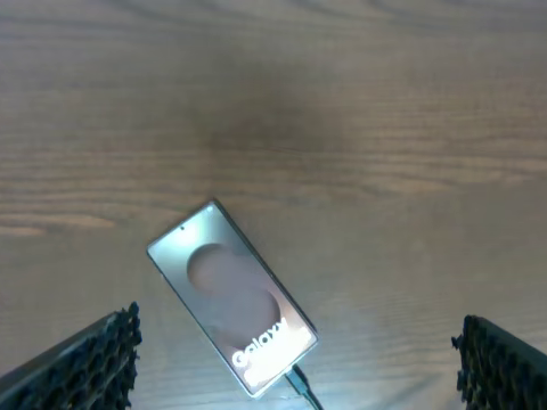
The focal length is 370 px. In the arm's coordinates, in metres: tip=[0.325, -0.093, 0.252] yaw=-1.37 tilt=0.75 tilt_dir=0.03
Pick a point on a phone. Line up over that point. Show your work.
Phone: pixel (254, 324)
Going straight down, the gripper lands at: (261, 317)
Error right in the image ≈ -0.005 m
Error up in the image ≈ -0.006 m
Image right, in the arm's axes = (cos(yaw), sin(yaw)) = (cos(-1.37), sin(-1.37)) = (0.199, -0.980)
Image up, in the arm's axes = (-sin(yaw), cos(yaw)) = (0.980, 0.199)
Move = error right * image right + error up * image up = -0.005 * (0.199, -0.980) + (-0.006) * (0.980, 0.199) = (-0.007, 0.004) m
New position = tip + move = (0.325, -0.093) + (-0.007, 0.004) = (0.318, -0.089) m
Distance to move = sqrt((-0.007)^2 + 0.004^2) = 0.008 m
Lined up already (within 0.02 m)? 0.008 < 0.02, so yes
